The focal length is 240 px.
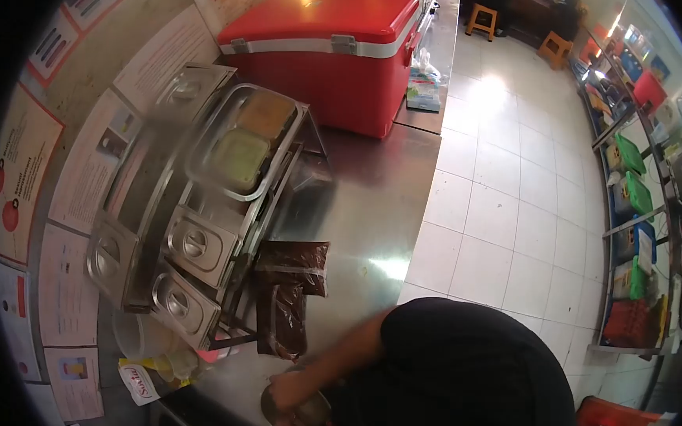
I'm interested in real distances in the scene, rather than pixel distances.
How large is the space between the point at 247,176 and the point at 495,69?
2864 millimetres

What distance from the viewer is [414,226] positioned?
61.0cm

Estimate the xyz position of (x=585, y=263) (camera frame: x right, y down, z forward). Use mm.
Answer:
(1786, 348, 1046)

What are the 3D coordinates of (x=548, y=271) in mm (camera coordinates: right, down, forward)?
(1421, 386, 1164)

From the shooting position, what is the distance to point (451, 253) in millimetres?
1353

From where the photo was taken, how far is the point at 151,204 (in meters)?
0.36

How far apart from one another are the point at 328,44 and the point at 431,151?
1.420 ft

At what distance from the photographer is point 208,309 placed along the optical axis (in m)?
0.38

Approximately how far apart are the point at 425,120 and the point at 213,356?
3.144 feet

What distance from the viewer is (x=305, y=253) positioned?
0.60 metres

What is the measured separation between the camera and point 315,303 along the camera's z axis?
1187mm

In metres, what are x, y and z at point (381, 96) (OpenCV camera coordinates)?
(0.100, -0.298, 0.562)

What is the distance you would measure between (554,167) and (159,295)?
2.45 metres

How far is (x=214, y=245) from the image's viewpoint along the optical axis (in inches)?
16.15

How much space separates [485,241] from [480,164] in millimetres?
604

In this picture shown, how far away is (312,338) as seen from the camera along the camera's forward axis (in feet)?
3.97

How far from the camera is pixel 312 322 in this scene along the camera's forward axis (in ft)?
3.87
